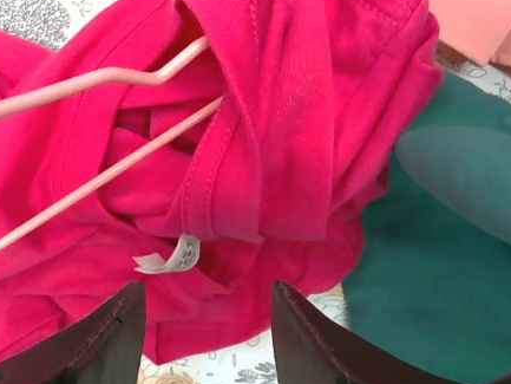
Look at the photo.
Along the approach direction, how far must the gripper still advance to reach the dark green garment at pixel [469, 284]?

Looks like 55mm.

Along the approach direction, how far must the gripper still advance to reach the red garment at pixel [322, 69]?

Looks like 67mm.

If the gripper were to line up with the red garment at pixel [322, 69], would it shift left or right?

right

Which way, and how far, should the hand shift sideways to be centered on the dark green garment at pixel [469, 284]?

137mm to the right or so.

